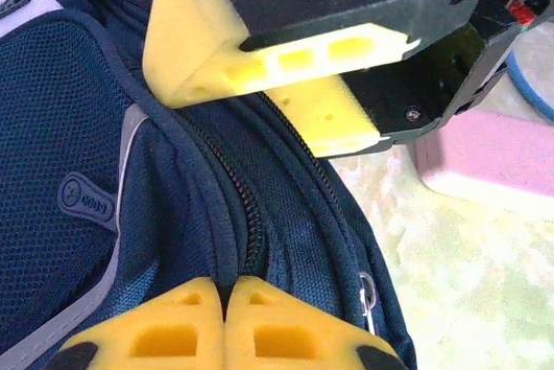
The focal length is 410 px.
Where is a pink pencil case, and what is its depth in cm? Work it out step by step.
Pixel: (492, 158)
Endpoints: (479, 202), (499, 114)
Apparent span = √((499 − 479)² + (202 − 114)²) = 90 px
True span ≈ 7.0 cm
Depth = focal length × true span ÷ apparent span = 410 × 7.0 ÷ 90 = 31.9 cm
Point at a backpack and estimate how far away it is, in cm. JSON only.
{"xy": [54, 199], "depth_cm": 13.9}
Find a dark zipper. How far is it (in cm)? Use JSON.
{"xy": [256, 249], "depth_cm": 9.5}
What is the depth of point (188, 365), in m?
0.059
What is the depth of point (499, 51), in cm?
10.6
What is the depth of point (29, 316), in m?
0.127
